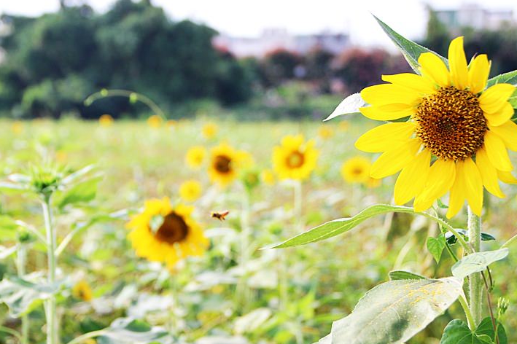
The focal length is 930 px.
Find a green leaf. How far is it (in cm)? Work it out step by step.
Position in the image: (339, 225)
Endpoints: (262, 248), (410, 208)
Span in the image = sqrt((410 - 262)^2 + (248 - 208)^2) = 153 px
Actual span: about 12.9 cm
Depth = focal length * actual span / span in the image = 930 * 12.9 / 153 = 78.4 cm
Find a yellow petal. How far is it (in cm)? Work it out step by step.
Position in the image: (384, 137)
Endpoints: (354, 146), (415, 126)
Span in the image = sqrt((415 - 354)^2 + (146 - 126)^2) = 64 px
Actual span: about 5.4 cm
Depth = focal length * actual span / span in the image = 930 * 5.4 / 64 = 78.5 cm
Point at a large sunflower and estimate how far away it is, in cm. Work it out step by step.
Position in the image: (444, 131)
Endpoints: (390, 76), (502, 197)
Span in the image = sqrt((502 - 390)^2 + (197 - 76)^2) = 165 px
Actual span: about 13.7 cm
Depth = focal length * actual span / span in the image = 930 * 13.7 / 165 = 77.2 cm
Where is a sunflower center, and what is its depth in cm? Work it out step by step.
Position in the image: (451, 123)
Endpoints: (432, 95), (472, 155)
Span in the image = sqrt((472 - 432)^2 + (155 - 95)^2) = 72 px
Actual span: about 6.0 cm
Depth = focal length * actual span / span in the image = 930 * 6.0 / 72 = 77.5 cm
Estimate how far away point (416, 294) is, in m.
0.727
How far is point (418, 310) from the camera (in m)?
0.708
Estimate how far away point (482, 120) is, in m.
0.762
